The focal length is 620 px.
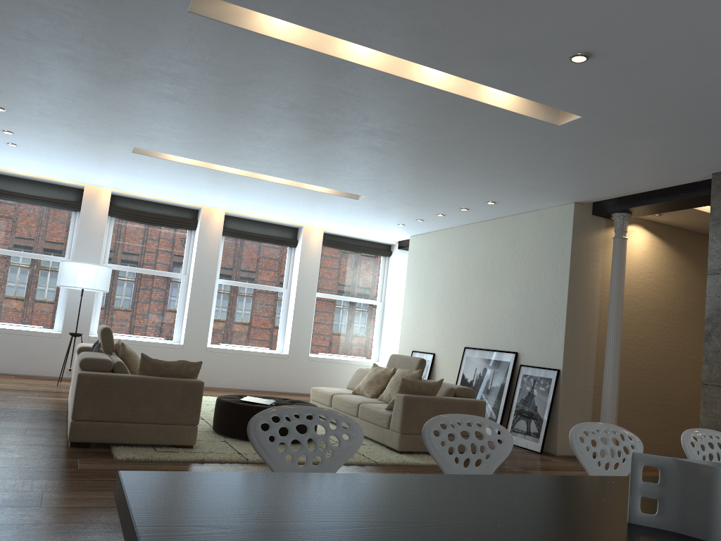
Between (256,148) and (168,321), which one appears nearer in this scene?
(256,148)

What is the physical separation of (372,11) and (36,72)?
10.5ft

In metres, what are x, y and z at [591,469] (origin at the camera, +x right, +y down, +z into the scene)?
(1.00, 0.86, 2.70)

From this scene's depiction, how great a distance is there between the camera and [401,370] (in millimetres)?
7401

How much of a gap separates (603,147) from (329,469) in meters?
4.41

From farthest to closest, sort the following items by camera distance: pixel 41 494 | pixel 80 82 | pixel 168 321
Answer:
pixel 168 321 > pixel 80 82 > pixel 41 494

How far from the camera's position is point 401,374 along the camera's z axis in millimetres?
7286

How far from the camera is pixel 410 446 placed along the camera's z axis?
614cm

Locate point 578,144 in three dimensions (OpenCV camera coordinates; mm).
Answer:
(1928, -1112, 5525)

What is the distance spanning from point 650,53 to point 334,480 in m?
3.41

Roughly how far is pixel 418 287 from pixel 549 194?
3.73 m

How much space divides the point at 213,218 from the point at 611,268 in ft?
21.2

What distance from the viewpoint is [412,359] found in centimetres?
755

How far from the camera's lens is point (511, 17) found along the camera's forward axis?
3558 millimetres

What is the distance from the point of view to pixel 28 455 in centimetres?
452

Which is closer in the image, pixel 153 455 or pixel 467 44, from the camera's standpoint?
pixel 467 44

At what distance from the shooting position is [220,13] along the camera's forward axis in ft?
13.1

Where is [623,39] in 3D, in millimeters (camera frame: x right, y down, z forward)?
(1546, -1355, 3670)

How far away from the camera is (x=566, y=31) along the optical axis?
12.0ft

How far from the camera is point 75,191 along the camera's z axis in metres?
10.1

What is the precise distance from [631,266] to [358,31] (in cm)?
544

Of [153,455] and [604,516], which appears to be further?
[153,455]

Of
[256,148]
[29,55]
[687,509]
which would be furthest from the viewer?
[256,148]
